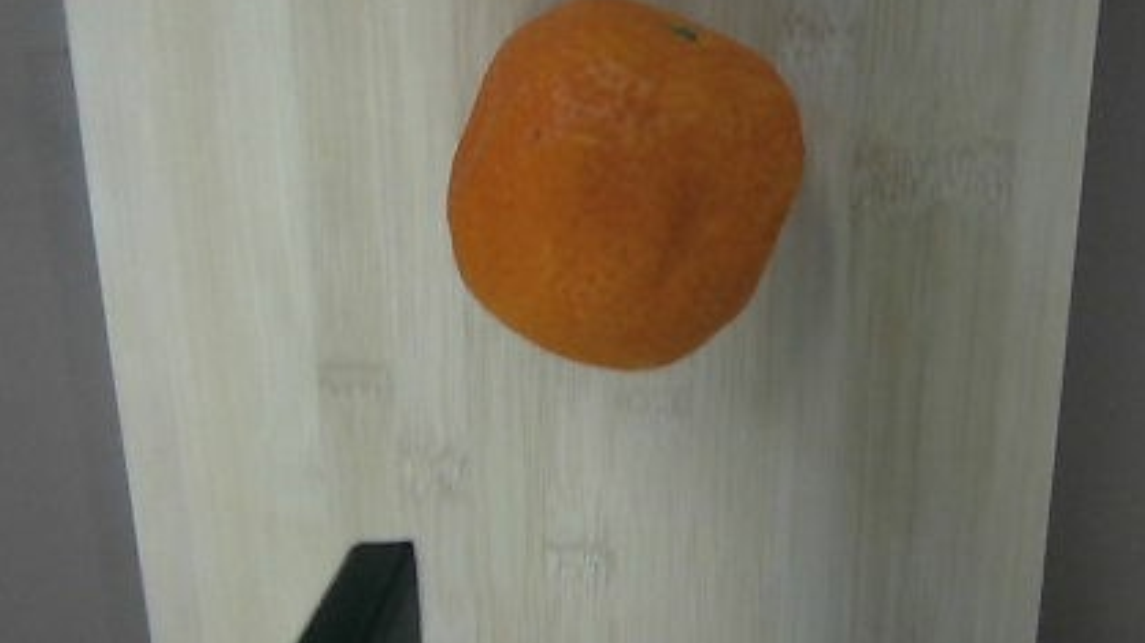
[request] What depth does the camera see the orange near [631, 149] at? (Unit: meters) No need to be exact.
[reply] 0.21 meters
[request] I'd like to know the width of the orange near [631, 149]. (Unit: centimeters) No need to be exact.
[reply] 6 centimeters
